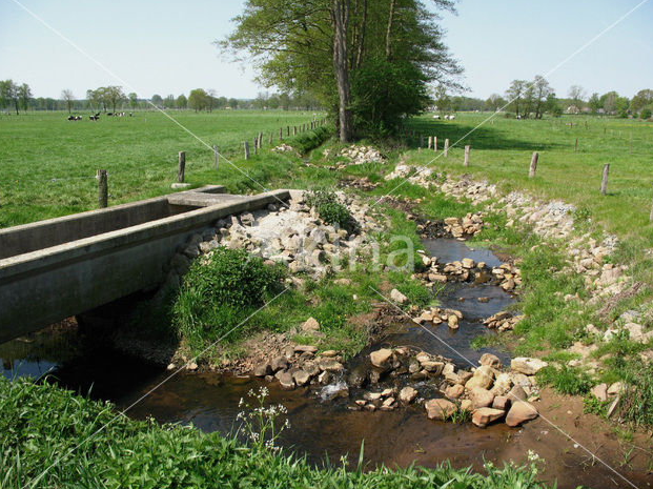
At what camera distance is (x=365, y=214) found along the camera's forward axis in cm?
1684

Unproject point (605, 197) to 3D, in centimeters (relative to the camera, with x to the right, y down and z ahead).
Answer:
(869, -148, 1577)

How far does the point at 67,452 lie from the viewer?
16.1 ft

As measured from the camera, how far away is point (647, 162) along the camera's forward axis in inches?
1084

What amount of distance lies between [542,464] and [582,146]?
3754 cm

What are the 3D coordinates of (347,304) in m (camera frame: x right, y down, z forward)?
(0.46, 1.31, 11.07)

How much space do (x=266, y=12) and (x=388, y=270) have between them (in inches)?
973

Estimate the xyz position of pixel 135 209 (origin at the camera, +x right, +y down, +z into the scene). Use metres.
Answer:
(-4.78, -0.87, 12.71)

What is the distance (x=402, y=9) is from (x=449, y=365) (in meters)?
37.9

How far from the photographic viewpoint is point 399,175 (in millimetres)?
26211

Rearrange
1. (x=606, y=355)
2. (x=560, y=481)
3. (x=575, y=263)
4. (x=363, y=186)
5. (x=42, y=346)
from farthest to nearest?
(x=363, y=186)
(x=575, y=263)
(x=42, y=346)
(x=606, y=355)
(x=560, y=481)

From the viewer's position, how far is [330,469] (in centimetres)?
503

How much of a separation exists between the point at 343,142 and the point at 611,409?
93.9 ft

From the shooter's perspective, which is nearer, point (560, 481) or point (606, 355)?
point (560, 481)

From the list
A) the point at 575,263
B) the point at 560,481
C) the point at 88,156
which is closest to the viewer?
the point at 560,481

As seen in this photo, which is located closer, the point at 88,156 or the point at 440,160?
the point at 440,160

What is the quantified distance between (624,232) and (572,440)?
24.8 ft

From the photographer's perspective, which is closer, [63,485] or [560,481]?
[63,485]

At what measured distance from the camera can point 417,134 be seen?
154 feet

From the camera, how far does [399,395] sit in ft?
26.5

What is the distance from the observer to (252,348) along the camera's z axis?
9.49 m

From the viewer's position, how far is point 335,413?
7.66 m

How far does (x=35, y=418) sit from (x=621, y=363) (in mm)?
8026
